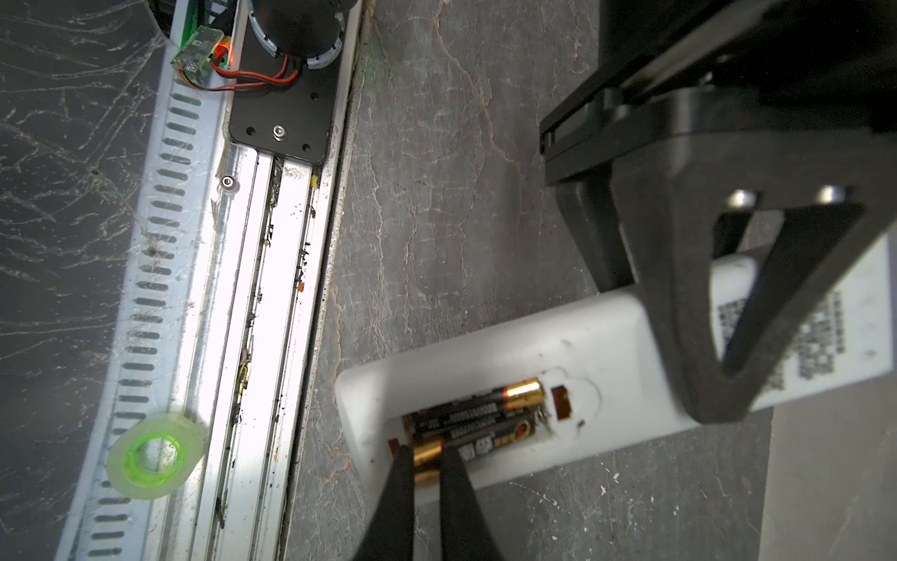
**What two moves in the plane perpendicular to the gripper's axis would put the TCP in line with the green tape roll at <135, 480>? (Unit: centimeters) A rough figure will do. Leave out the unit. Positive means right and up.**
(-20, -12)

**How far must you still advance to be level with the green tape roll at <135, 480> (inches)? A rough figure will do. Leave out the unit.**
3

